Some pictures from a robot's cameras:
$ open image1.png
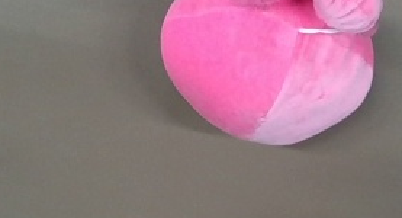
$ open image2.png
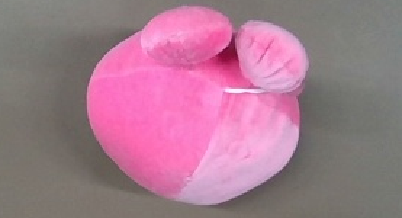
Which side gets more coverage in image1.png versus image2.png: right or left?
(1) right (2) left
2
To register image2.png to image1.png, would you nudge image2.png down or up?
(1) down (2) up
2
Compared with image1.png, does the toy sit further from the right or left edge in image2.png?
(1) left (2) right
2
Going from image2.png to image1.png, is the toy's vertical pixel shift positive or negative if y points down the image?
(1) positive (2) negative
2
